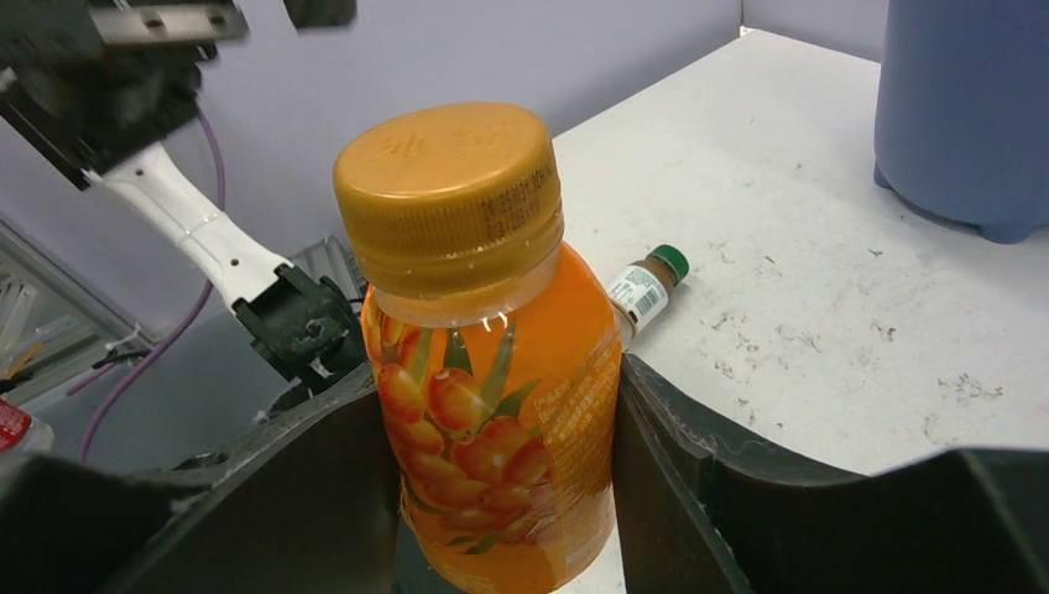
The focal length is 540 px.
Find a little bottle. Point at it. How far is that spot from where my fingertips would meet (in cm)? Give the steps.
Where the fingertips would meet: pixel (509, 362), depth ≈ 14.9 cm
Little bottle: pixel (643, 287), depth ≈ 48.8 cm
Ahead = object depth − fingertip depth = 48.8 − 14.9 = 33.9 cm
Right of the fingertips ≈ 11.5 cm
Down from the fingertips ≈ -2.6 cm
Total distance = √(ahead² + right² + down²) = √(33.9² + 11.5² + (-2.6)²) = 35.9 cm
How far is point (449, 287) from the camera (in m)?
0.089
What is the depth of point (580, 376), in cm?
10.3
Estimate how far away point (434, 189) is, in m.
0.081
